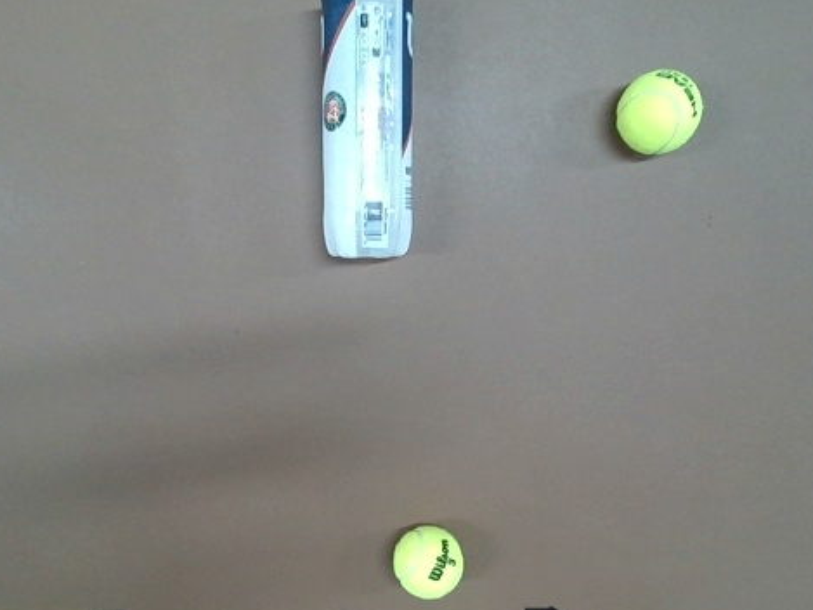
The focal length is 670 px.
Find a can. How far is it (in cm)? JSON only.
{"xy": [364, 9], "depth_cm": 50.6}
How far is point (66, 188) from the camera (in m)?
0.60
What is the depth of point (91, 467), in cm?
66.9
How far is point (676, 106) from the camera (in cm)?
54.4
